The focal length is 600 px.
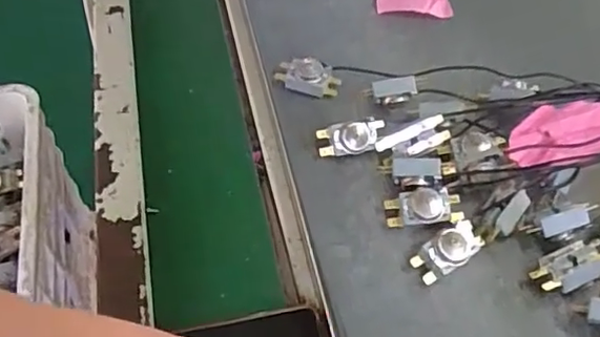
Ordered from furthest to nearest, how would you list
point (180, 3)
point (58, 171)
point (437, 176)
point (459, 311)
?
point (58, 171) → point (180, 3) → point (437, 176) → point (459, 311)

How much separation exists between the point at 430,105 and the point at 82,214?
605 mm

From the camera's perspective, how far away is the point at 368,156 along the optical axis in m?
0.503

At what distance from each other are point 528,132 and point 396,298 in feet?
0.572

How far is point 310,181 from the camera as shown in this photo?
0.500 m

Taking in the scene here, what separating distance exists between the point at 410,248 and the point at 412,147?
89mm

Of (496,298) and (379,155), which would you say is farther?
(379,155)

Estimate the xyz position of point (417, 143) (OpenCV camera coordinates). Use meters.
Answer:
(0.099, -0.022, 0.497)

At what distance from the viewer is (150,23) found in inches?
27.74

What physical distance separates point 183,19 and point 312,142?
27.7 centimetres

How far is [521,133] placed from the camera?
0.482m

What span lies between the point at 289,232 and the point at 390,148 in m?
0.109

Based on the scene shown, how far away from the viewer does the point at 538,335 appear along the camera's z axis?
41.7cm

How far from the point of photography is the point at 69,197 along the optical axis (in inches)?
34.71

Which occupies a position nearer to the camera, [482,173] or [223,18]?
[482,173]

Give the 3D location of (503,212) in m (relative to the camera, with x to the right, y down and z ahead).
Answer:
(0.154, 0.032, 0.448)

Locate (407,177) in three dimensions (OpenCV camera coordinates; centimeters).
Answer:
(8.6, 0.6, 47.5)

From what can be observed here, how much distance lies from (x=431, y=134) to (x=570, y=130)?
0.110 meters

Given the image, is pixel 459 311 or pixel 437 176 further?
pixel 437 176

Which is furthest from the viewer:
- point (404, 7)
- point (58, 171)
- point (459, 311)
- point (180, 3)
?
point (58, 171)

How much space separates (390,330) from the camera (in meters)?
0.425

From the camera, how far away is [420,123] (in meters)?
0.493

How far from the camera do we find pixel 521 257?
449 millimetres
